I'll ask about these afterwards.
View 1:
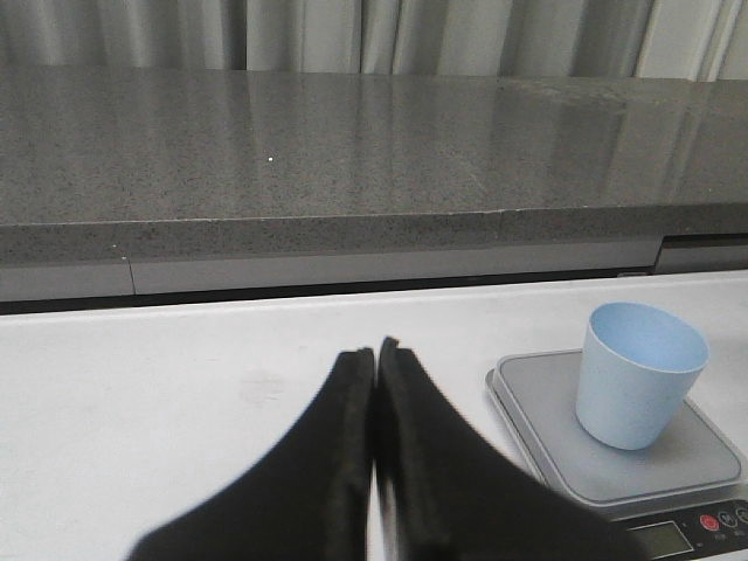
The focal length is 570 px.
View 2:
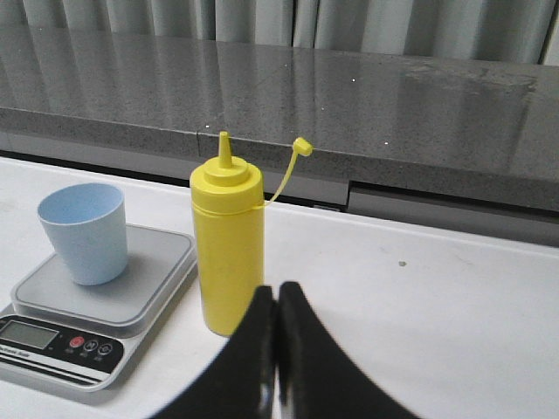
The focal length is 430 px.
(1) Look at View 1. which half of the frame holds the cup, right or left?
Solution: right
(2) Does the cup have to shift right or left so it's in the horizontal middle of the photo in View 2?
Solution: right
